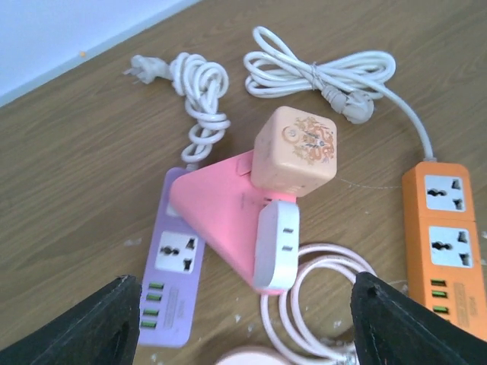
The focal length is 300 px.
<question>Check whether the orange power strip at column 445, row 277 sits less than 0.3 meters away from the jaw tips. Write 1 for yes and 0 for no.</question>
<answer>1</answer>
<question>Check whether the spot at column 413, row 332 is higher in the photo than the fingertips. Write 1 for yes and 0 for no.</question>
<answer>0</answer>
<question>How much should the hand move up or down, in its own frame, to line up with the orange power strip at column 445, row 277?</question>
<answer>0.107 meters down</answer>
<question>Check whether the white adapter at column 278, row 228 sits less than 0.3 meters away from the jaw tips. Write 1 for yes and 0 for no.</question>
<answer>1</answer>
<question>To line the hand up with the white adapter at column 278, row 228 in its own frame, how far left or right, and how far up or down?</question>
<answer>0.024 meters right, 0.046 meters down</answer>
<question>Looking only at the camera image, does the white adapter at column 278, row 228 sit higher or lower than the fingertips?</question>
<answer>higher</answer>
